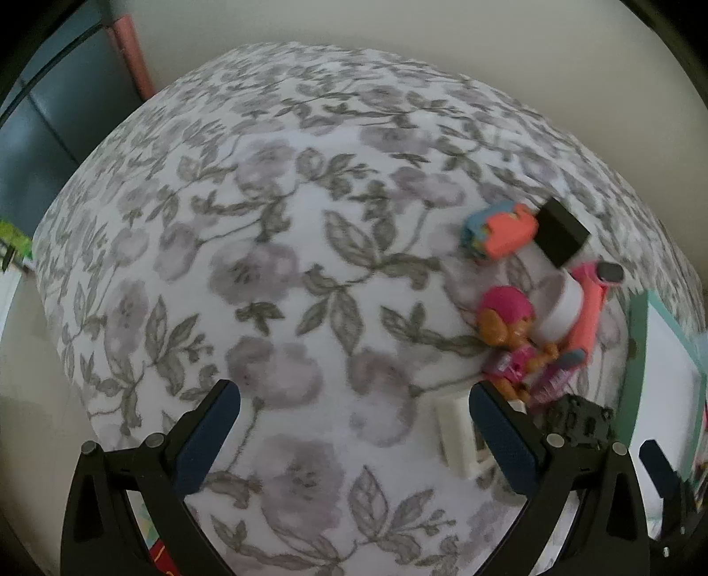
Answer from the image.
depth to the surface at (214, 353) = 16.9 cm
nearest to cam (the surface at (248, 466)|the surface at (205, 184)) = the surface at (248, 466)
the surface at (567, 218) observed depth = 16.5 cm
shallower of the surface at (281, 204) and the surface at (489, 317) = the surface at (489, 317)
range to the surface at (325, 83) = 28.8 cm
